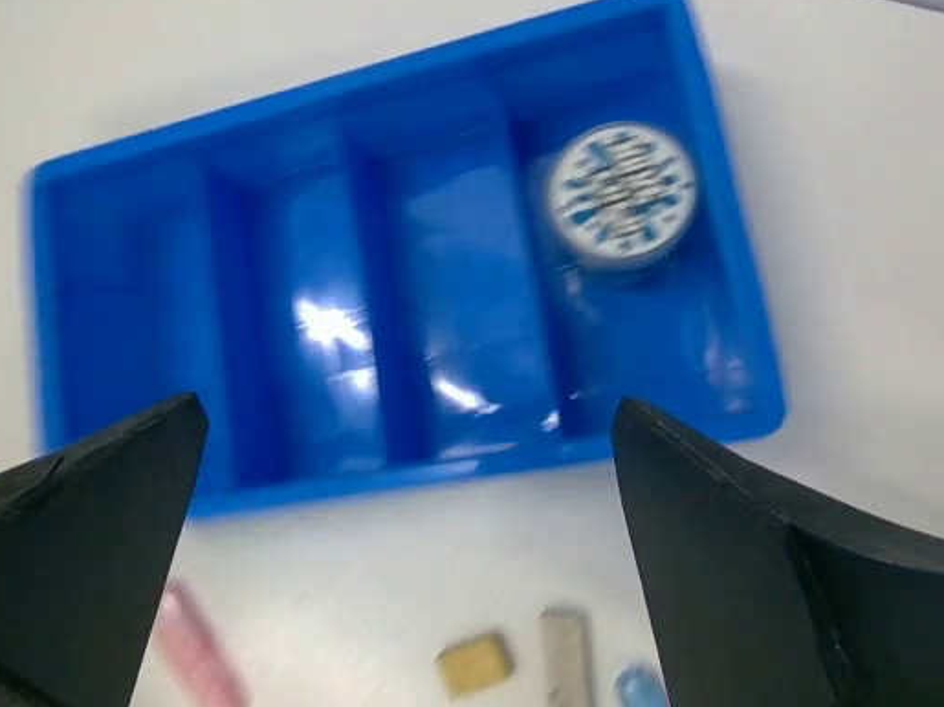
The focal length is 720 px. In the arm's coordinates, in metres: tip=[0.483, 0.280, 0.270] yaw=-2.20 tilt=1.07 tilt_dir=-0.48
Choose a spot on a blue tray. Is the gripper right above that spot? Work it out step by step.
Blue tray: pixel (329, 257)
Spot straight below the gripper: (541, 437)
Offset right in the image ≈ -0.121 m
Offset up in the image ≈ 0.103 m
Image right, in the arm's axes = (cos(yaw), sin(yaw)) = (cos(-2.20), sin(-2.20)) = (-0.589, -0.808)
Image up, in the arm's axes = (-sin(yaw), cos(yaw)) = (0.808, -0.589)
Move = offset right · image right + offset up · image up = -0.121 · (-0.589, -0.808) + 0.103 · (0.808, -0.589) = (0.154, 0.037) m
Target = tip + move = (0.483, 0.280) + (0.154, 0.037) = (0.637, 0.317) m
Distance to move = √(0.154² + 0.037²) = 0.158 m
Lined up (within 0.02 m)? 0.158 ≥ 0.02, so no
